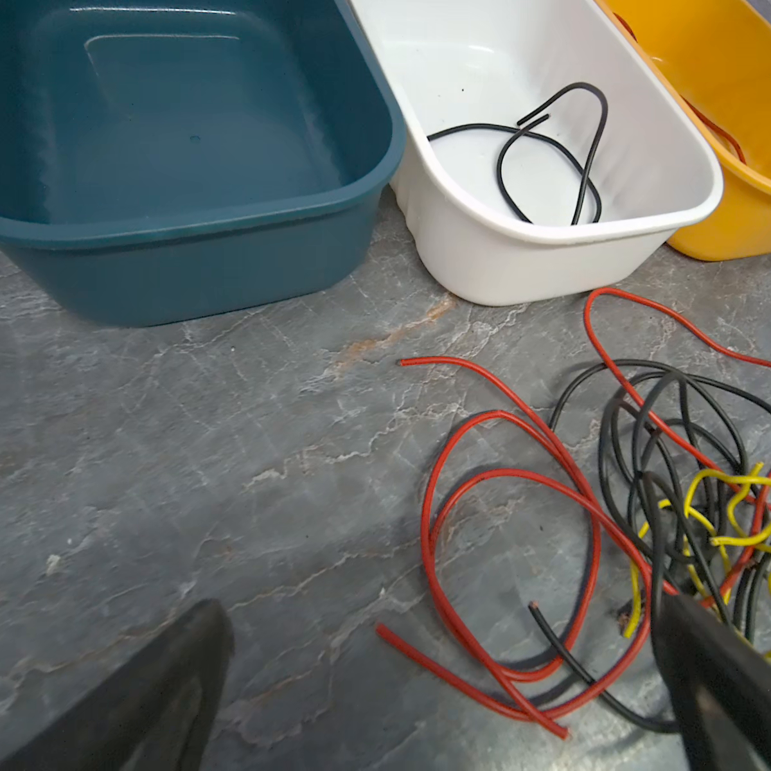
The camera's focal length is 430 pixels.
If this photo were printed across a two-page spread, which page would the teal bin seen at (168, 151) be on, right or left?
Left.

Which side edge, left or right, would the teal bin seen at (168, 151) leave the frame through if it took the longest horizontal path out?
Right.

